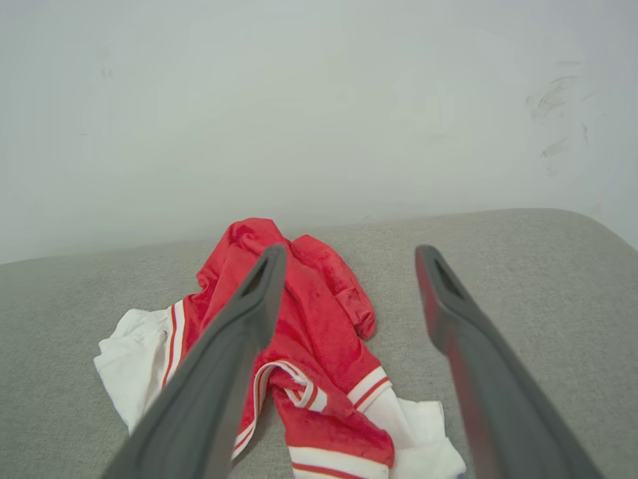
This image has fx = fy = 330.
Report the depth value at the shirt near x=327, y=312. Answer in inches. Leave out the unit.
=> 11.5
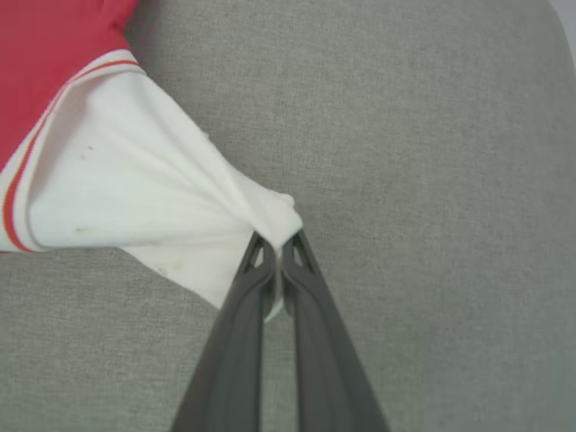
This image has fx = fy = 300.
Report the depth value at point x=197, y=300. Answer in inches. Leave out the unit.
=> 6.5
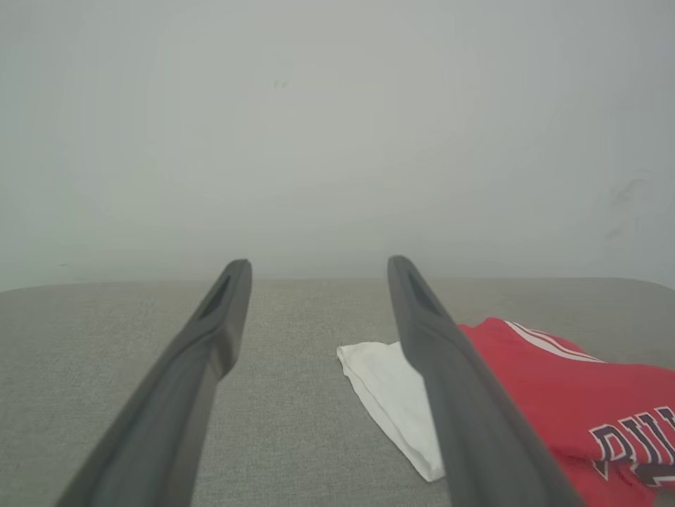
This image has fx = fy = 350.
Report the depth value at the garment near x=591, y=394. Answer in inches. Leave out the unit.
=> 11.5
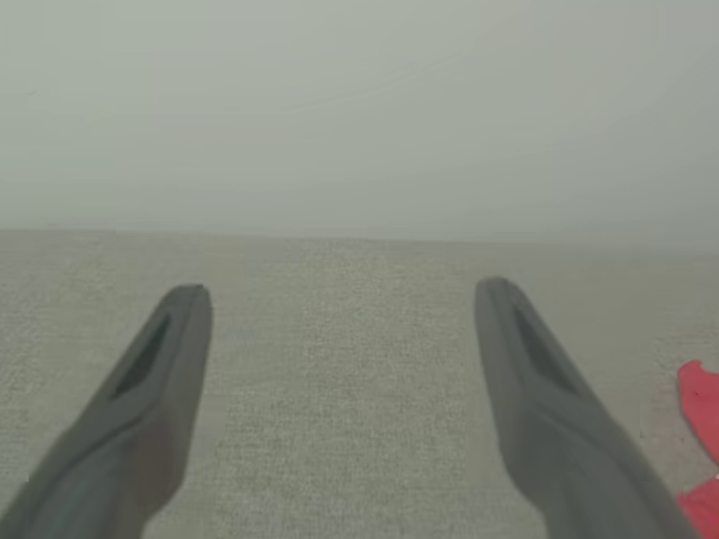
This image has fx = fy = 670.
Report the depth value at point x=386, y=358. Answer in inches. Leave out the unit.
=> 12.9
